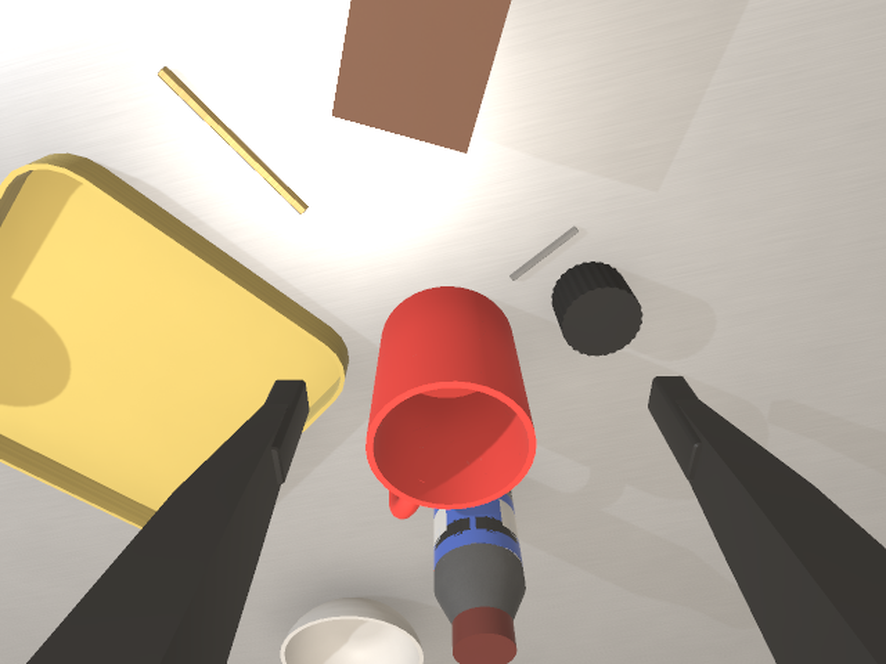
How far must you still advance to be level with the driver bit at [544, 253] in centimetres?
11.9 centimetres

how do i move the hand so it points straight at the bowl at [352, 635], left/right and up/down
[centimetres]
left: 7.8 centimetres, down: 30.9 centimetres

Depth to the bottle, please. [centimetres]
27.7 centimetres

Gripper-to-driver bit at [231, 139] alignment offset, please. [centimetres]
left: 9.9 centimetres, up: 5.3 centimetres

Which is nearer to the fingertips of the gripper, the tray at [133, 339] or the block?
the block

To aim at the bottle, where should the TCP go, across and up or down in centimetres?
right: 0.8 centimetres, down: 14.2 centimetres

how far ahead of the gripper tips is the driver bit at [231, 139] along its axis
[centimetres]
11.2 centimetres

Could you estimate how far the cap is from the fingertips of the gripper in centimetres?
11.4 centimetres

